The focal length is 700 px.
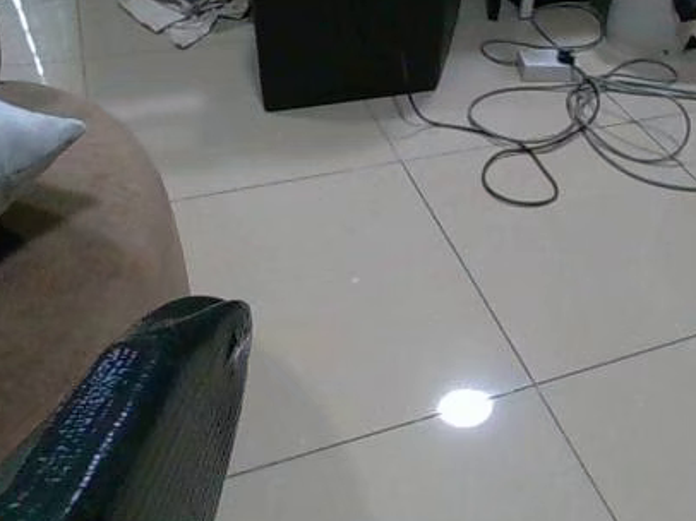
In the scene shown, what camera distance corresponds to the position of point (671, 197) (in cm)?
123.8

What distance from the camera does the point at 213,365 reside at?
0.279 feet

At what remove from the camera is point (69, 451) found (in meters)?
0.06

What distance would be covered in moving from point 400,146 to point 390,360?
0.50 metres

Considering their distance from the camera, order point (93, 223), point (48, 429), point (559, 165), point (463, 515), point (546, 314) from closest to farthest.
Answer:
point (48, 429)
point (93, 223)
point (463, 515)
point (546, 314)
point (559, 165)

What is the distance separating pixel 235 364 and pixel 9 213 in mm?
609

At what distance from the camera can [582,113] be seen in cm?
142.6

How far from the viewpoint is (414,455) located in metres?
0.90

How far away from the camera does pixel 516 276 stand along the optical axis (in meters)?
1.11

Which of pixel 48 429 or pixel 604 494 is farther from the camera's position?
pixel 604 494

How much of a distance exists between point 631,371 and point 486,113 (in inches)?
25.95

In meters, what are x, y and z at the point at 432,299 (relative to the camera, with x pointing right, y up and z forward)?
(0.131, -0.060, 1.079)

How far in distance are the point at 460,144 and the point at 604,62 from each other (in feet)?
1.61

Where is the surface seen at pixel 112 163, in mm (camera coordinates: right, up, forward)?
(-232, 96, 728)

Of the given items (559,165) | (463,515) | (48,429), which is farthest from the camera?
(559,165)

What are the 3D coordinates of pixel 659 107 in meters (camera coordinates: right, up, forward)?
(0.663, 0.328, 1.441)

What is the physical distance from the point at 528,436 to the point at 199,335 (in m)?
0.89

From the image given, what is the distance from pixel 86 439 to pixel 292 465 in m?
0.87

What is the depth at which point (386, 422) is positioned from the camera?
935mm

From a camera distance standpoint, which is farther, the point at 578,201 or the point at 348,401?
the point at 578,201

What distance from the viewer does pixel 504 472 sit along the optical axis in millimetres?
879

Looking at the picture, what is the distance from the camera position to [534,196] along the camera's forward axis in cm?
124.3
